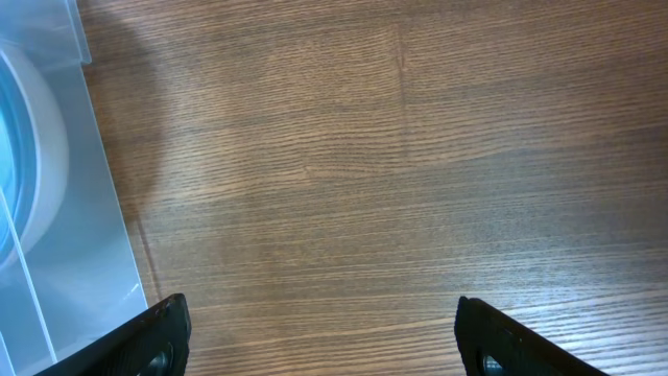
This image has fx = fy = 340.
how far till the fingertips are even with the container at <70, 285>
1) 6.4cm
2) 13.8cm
2

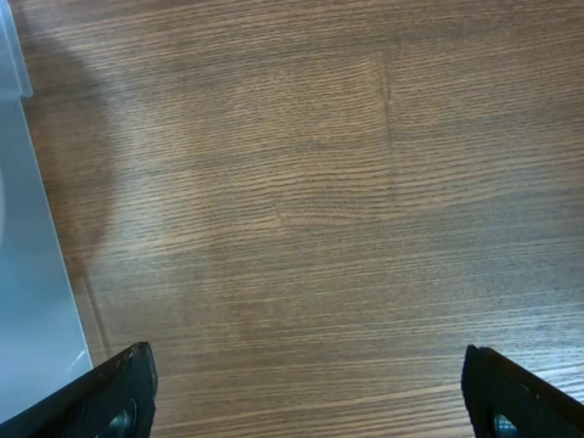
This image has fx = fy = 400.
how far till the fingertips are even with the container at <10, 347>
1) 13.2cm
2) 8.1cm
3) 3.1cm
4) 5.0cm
1

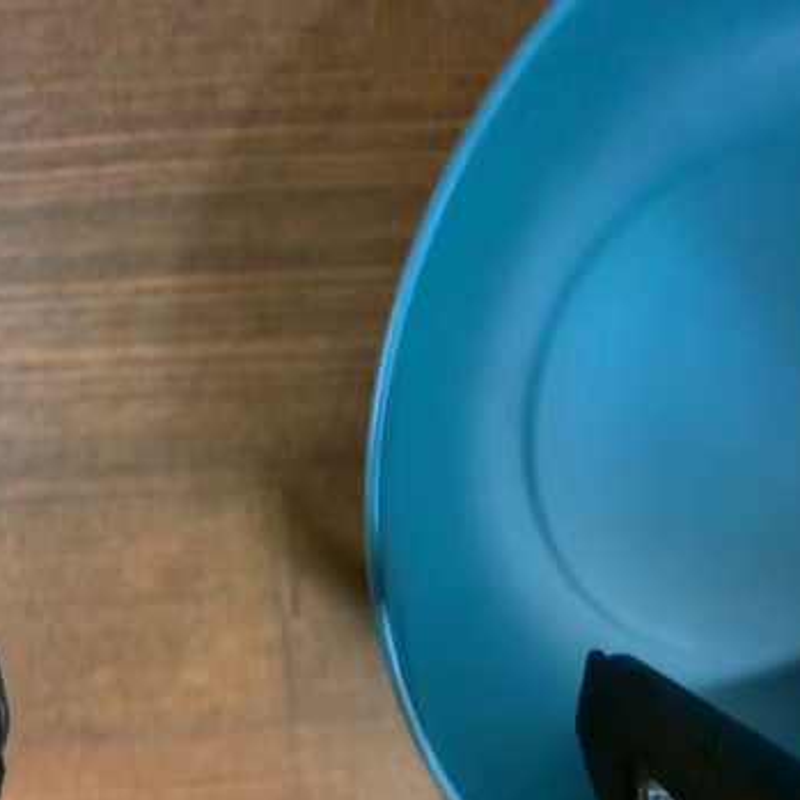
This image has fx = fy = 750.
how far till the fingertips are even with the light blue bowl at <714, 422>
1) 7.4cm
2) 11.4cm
1

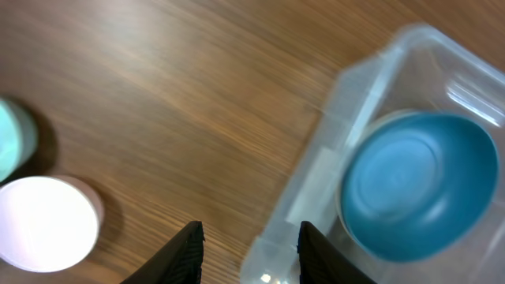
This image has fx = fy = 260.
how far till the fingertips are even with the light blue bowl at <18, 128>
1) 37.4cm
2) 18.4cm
2

